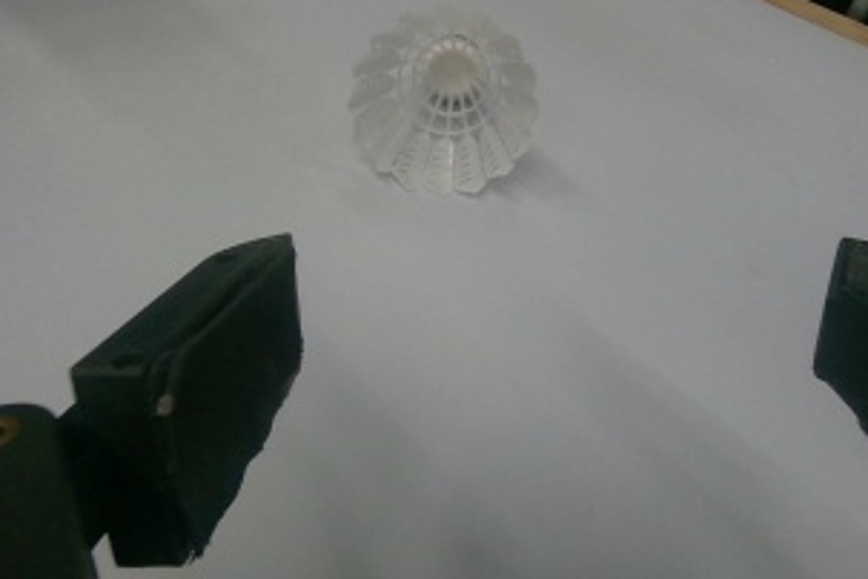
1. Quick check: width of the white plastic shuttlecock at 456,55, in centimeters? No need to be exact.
6 centimeters
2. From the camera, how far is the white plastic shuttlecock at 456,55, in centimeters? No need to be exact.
20 centimeters
